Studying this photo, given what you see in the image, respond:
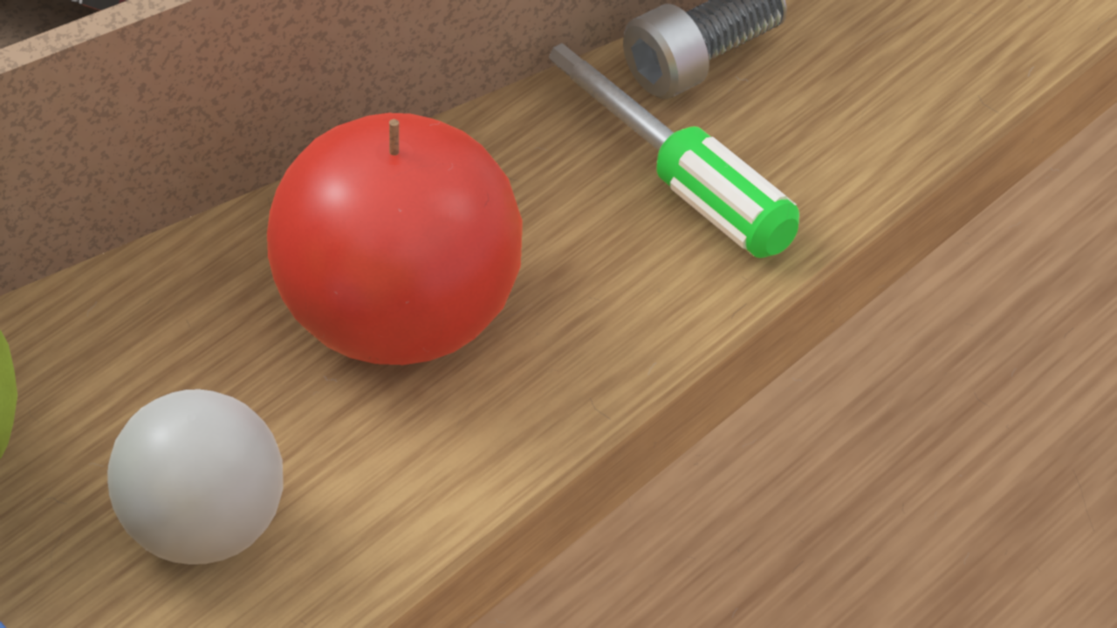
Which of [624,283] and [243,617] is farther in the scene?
[624,283]

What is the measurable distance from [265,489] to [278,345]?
8.1cm

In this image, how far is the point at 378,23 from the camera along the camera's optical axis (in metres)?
0.89

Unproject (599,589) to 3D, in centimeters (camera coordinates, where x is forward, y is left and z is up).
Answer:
(161.7, -2.1, -13.7)

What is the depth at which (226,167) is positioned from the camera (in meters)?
0.89

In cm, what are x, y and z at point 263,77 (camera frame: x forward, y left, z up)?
(87.3, 7.9, 6.4)

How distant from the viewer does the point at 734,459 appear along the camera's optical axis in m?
1.68

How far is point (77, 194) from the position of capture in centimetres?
86.0

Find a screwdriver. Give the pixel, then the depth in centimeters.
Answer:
(699, 168), 88.5 centimeters

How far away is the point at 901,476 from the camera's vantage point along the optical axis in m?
1.68

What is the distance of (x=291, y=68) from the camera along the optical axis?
877 millimetres

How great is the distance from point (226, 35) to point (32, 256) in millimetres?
79

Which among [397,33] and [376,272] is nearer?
[376,272]

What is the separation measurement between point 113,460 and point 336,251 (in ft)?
0.26

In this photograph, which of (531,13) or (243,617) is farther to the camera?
(531,13)

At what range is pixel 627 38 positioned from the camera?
926 mm

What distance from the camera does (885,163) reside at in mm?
914

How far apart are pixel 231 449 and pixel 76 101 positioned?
0.12 metres

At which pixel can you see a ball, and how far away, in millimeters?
(195,477), 775 millimeters
